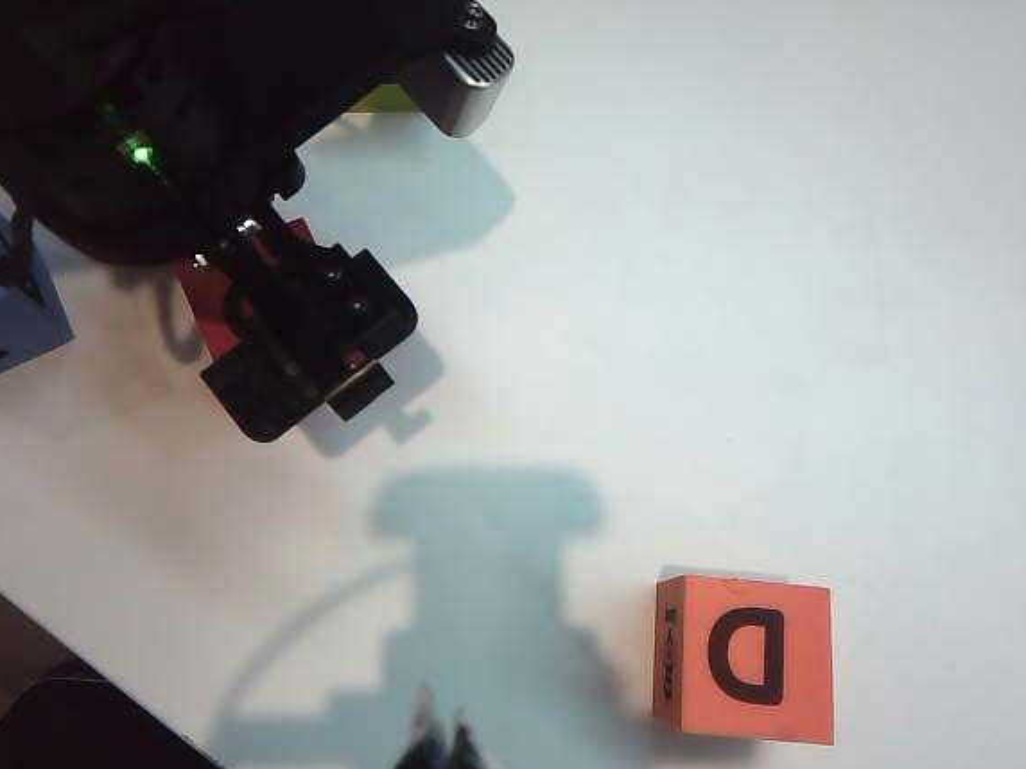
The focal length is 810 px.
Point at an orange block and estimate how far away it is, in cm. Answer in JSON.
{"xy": [745, 649], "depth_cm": 27.3}
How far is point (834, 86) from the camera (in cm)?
38.6
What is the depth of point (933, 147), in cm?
37.9
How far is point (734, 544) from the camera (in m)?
0.332
